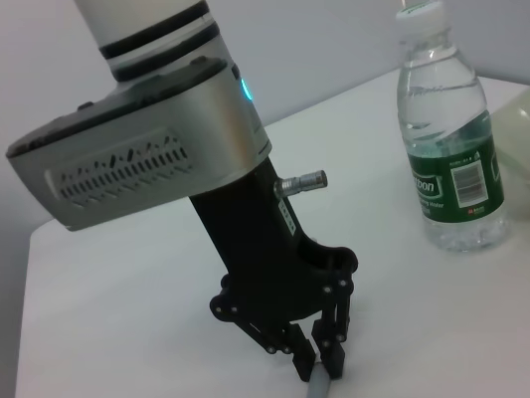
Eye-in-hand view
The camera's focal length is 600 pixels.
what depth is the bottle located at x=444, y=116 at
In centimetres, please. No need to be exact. roughly 39 centimetres
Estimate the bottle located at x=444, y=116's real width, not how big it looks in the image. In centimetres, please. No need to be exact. roughly 6 centimetres
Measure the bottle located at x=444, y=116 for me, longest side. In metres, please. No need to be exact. roughly 0.18 metres
